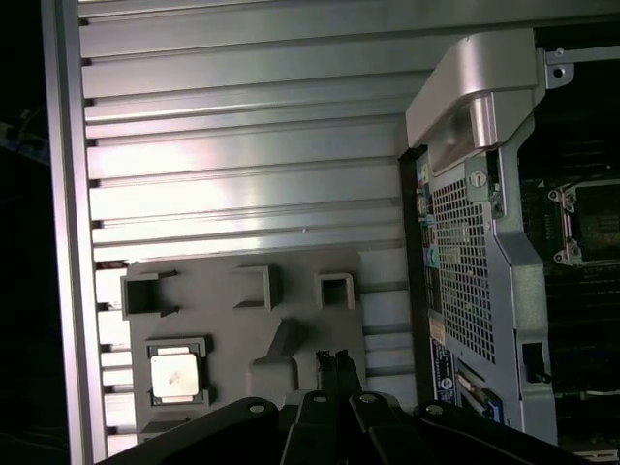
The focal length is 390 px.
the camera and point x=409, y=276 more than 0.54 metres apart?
no
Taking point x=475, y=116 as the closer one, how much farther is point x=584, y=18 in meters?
Looks like 0.148 metres.
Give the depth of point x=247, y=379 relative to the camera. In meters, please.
0.219 metres from the camera.
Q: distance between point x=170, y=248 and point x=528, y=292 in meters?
About 0.299 metres, straight-line.
